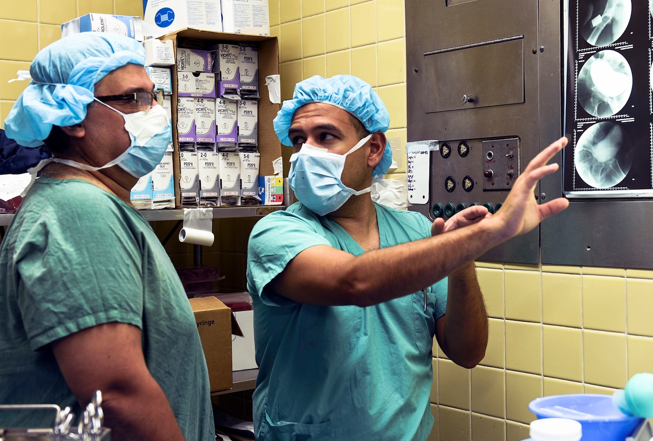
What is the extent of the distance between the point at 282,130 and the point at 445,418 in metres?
1.19

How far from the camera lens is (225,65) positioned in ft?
9.06

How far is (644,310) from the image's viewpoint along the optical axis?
1853mm

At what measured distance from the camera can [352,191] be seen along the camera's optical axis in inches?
67.5

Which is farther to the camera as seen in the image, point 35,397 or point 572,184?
point 572,184

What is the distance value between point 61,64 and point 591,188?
1.43m

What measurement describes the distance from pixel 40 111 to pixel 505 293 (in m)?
1.49

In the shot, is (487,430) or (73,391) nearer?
(73,391)

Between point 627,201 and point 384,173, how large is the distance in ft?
2.23

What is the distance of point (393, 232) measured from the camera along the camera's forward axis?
5.92ft

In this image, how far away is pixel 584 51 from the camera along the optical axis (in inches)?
76.5

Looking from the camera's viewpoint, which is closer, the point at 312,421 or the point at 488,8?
the point at 312,421

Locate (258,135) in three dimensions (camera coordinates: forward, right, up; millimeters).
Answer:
(2892, -293, 365)

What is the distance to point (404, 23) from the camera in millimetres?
2447

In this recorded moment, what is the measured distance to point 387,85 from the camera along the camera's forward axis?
252 centimetres

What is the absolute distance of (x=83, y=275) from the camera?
3.93ft

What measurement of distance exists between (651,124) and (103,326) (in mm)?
1482

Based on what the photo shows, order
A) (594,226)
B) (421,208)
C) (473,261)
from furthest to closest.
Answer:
(421,208), (594,226), (473,261)

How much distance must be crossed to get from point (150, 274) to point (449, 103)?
1320 mm

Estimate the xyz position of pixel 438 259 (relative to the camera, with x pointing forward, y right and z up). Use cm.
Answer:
(126, 21, -7)

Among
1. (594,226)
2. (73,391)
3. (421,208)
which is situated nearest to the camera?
(73,391)

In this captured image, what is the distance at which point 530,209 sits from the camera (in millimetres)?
1256

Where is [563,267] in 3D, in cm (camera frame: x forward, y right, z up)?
(202, 72, -14)
